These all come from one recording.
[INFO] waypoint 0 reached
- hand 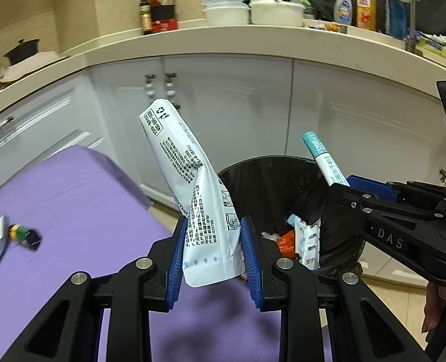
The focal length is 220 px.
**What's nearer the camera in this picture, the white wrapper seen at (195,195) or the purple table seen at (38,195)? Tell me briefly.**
It's the white wrapper.

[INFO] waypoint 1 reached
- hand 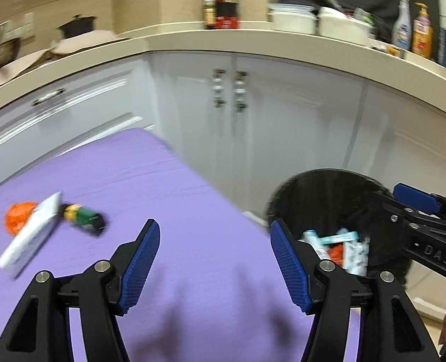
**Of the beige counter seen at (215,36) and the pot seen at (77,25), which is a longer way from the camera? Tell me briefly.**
The pot is the farther one.

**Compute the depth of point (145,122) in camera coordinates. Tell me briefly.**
It's roughly 85.0 cm from the lens.

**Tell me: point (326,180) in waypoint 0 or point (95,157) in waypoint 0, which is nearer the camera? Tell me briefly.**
Point (326,180) in waypoint 0 is closer to the camera.

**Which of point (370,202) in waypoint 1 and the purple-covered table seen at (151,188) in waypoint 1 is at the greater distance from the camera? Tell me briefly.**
Point (370,202) in waypoint 1 is more distant.

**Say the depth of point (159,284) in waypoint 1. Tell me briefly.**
Roughly 16.6 cm from the viewpoint.

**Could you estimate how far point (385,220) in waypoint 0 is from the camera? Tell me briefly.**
It's roughly 9.7 cm from the lens.

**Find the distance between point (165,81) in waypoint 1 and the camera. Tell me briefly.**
Somewhere near 73.8 cm.

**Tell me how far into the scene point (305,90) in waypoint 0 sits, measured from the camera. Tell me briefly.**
Approximately 39.2 cm.

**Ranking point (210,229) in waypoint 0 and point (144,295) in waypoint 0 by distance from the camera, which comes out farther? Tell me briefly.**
The farther one is point (210,229) in waypoint 0.

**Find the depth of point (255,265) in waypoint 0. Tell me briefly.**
Close to 8.0 cm.

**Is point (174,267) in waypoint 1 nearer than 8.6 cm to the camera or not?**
No

